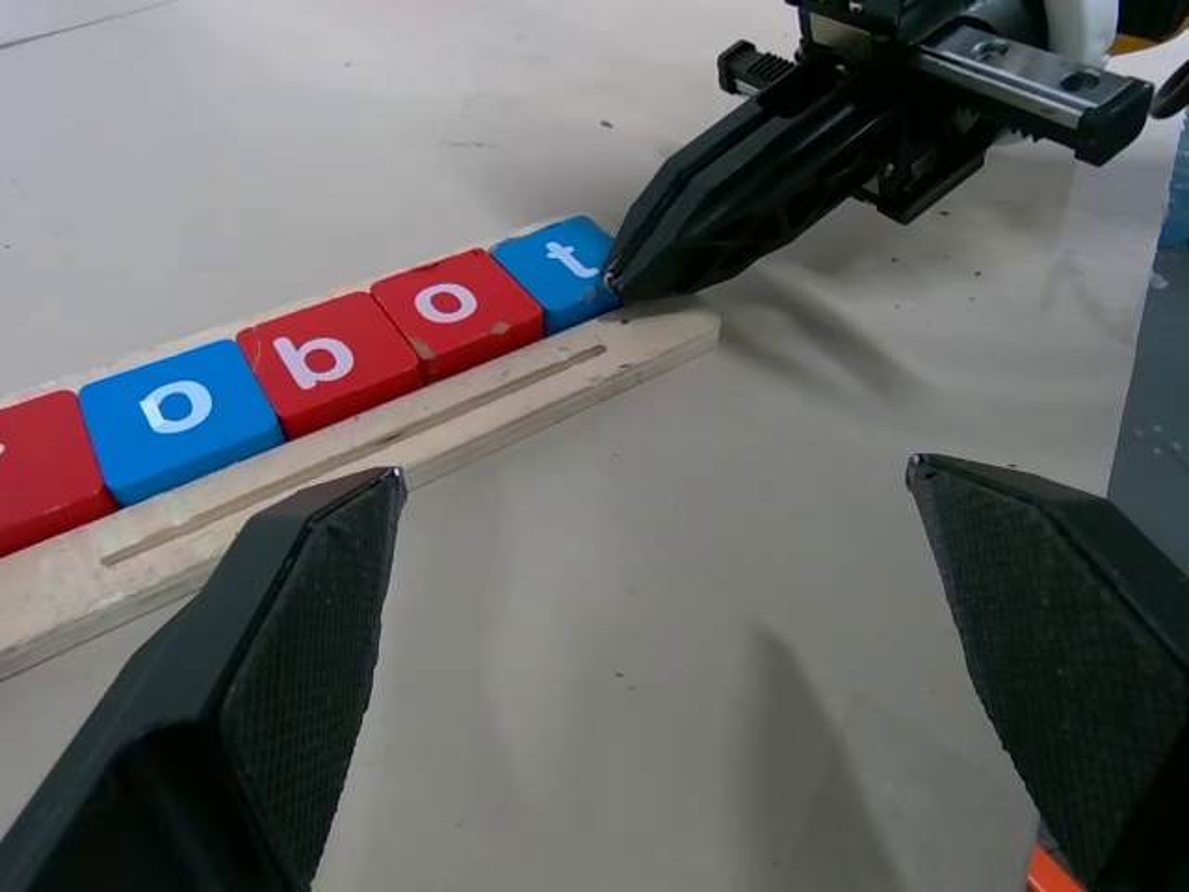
Query: Shove the red block at (465, 314) away from the blue block at (171, 419): does it go right or left in this picture?
Result: right
Query: Which way should the camera turn, right or left, for the blue block at (171, 419) to leave the frame before whatever is at the centre of the current view does?
Result: right
